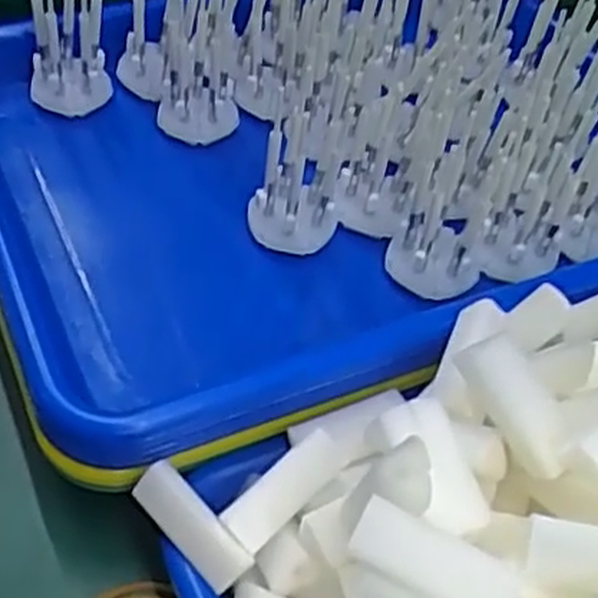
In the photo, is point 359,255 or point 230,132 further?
point 230,132

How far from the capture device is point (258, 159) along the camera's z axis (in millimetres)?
421

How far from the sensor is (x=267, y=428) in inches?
12.65

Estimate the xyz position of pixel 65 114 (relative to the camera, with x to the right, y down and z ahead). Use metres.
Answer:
(-0.116, -0.092, 0.425)

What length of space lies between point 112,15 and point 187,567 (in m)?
0.291

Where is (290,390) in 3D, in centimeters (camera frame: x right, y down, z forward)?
(-0.3, 3.2, 31.2)

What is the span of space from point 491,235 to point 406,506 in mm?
171

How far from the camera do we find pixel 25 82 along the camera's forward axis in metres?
0.426

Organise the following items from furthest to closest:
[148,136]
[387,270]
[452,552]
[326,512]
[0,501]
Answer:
[148,136]
[387,270]
[0,501]
[326,512]
[452,552]

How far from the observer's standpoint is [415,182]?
1.251 feet

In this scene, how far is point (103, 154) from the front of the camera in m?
0.412

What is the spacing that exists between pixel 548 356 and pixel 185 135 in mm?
206

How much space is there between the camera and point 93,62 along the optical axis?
16.55 inches

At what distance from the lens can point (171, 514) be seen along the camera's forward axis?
293 mm

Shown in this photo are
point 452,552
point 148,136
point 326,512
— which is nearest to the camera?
point 452,552

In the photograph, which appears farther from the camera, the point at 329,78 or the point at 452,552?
the point at 329,78

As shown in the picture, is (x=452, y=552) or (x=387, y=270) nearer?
(x=452, y=552)

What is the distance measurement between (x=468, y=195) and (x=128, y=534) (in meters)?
0.208

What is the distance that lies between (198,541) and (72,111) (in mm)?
233

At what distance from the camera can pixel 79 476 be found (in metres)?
0.305

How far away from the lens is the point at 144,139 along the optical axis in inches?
16.54

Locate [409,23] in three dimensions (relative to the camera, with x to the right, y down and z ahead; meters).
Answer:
(0.057, -0.145, 0.465)

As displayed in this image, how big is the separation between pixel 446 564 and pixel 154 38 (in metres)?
0.332
